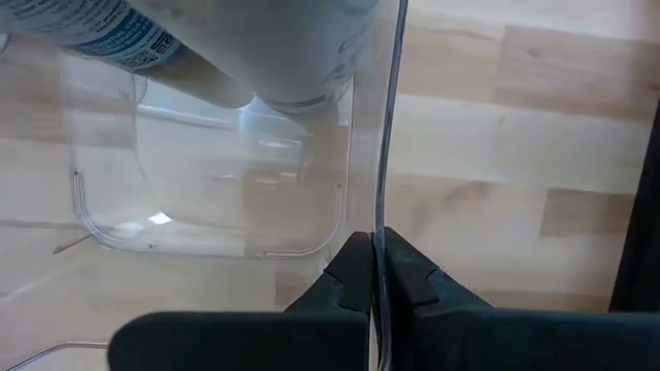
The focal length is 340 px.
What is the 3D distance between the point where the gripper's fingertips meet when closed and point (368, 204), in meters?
0.087

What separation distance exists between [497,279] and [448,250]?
0.128ft

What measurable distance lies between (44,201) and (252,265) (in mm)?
118

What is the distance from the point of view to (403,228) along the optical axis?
0.200m

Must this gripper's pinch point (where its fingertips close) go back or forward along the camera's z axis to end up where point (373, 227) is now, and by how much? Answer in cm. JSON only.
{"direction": "forward", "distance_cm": 8.7}

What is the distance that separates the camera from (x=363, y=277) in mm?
73

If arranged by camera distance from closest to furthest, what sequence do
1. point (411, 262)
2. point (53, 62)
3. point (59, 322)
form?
point (411, 262) → point (53, 62) → point (59, 322)

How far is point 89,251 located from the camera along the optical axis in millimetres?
189

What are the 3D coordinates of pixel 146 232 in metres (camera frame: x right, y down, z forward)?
(-0.107, 0.026, 0.189)

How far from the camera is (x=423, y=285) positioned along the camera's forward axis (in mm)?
69

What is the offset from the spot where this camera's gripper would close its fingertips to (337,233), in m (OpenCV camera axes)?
(-0.009, 0.009, 0.088)

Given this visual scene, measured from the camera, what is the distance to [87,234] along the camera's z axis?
0.187 metres

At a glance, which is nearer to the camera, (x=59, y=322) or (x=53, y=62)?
(x=53, y=62)

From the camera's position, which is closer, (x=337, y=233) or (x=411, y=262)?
(x=411, y=262)

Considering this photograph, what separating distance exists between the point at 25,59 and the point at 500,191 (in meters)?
0.267

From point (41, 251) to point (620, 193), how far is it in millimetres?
344

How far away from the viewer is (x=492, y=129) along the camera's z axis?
0.193 m

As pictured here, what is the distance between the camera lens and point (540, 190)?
0.202m

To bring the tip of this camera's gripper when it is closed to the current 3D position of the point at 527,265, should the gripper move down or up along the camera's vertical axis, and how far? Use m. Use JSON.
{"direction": "down", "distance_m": 0.031}

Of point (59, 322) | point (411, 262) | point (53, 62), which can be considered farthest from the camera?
point (59, 322)

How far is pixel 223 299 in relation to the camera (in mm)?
199

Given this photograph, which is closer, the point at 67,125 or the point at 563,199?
the point at 67,125

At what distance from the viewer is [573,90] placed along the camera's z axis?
19.2 cm

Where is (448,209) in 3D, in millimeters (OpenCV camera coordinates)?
(67, 13, 200)

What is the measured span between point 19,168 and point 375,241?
0.201 metres

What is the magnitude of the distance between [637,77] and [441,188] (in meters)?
0.131

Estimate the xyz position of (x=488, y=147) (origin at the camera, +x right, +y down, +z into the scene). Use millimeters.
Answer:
(89, -23, 195)
